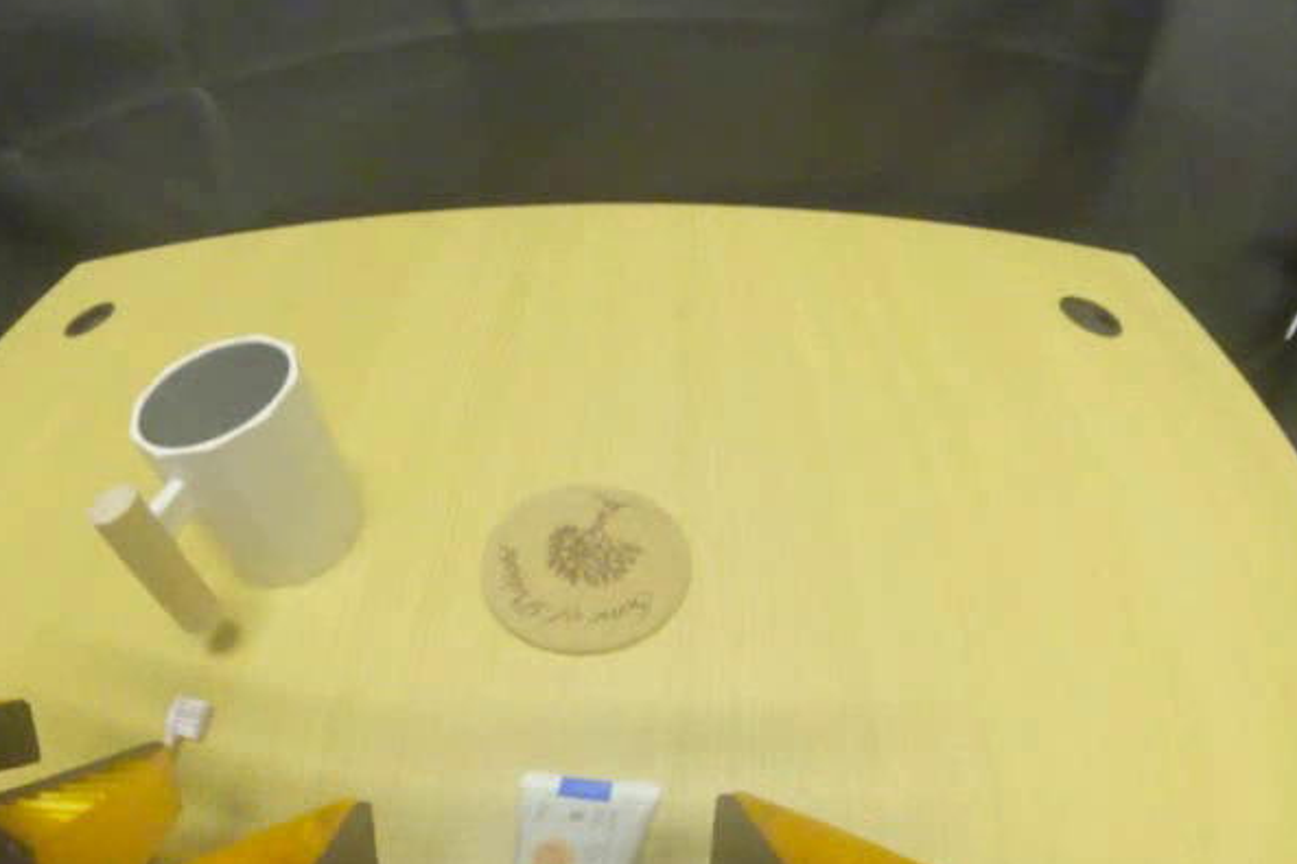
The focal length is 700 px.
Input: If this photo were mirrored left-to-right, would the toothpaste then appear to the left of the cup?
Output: yes
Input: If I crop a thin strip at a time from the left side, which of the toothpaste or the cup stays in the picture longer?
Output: the toothpaste
